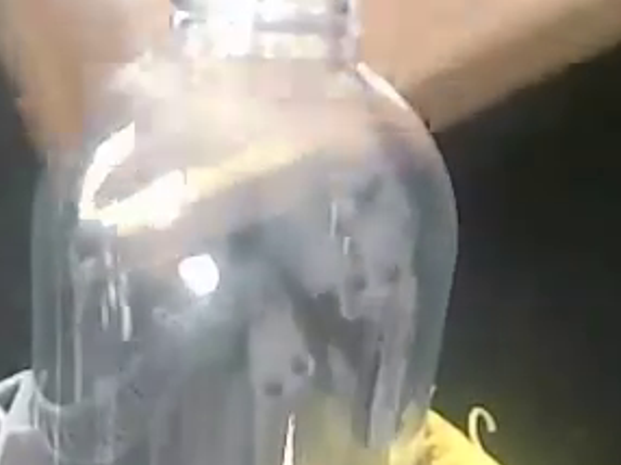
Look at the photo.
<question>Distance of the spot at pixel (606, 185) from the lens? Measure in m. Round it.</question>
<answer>Roughly 0.24 metres.</answer>
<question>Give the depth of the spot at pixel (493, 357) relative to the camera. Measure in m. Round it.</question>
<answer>The spot at pixel (493, 357) sits about 0.23 metres away.</answer>
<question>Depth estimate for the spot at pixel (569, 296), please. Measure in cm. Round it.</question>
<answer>23 centimetres or so.</answer>
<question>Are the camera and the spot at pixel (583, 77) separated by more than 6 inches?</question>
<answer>Yes.</answer>
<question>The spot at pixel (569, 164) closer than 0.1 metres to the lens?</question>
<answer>No.</answer>
